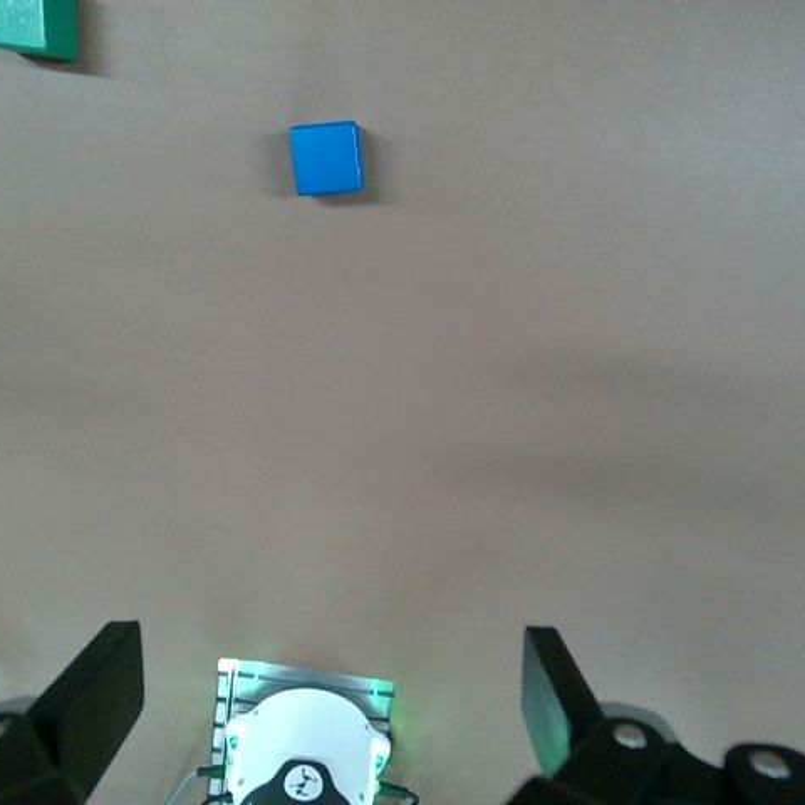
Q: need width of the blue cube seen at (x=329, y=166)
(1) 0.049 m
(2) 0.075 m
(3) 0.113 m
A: 1
